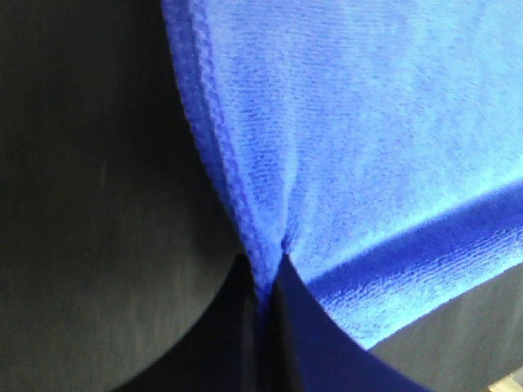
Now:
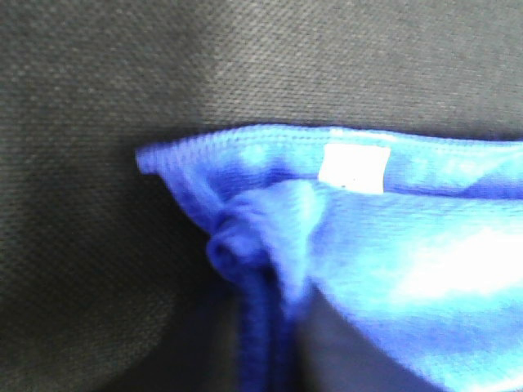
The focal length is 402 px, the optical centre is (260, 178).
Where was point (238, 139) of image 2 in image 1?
out of view
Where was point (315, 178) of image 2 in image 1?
out of view
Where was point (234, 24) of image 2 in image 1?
out of view
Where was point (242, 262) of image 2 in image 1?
moved
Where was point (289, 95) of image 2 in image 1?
out of view
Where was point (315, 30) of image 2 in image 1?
out of view
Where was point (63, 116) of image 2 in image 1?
out of view
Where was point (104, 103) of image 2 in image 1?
out of view
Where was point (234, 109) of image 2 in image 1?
out of view
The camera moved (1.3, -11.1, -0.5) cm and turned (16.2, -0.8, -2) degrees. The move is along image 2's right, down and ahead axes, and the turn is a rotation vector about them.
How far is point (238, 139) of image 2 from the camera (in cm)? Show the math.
Same point in image 1: out of view, so can't triangulate
Depth ≈ 11.3 cm
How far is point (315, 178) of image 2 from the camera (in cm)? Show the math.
Same point in image 1: out of view, so can't triangulate
Depth ≈ 12.7 cm
